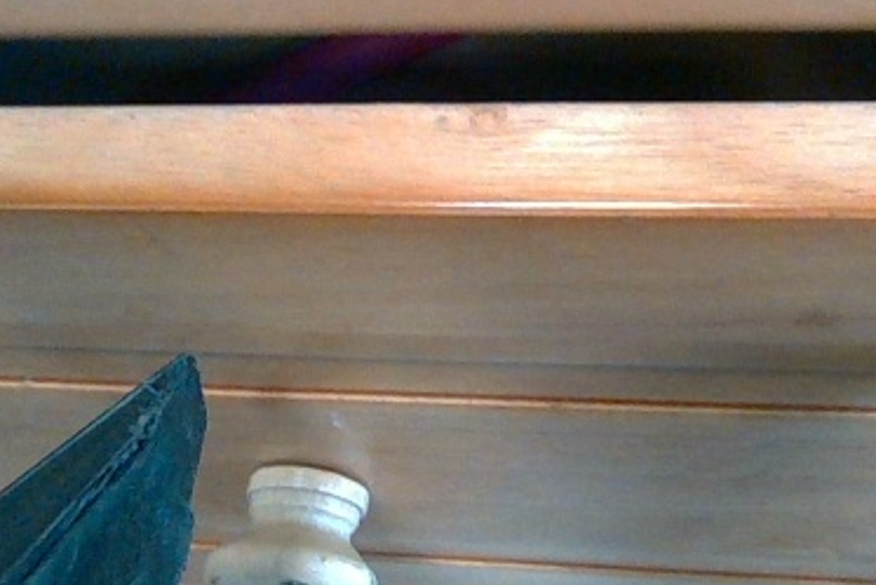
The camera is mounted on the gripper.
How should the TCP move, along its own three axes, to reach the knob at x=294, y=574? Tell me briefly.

Move 3.3 centimeters left, 3.3 centimeters down and 0.0 centimeters forward.

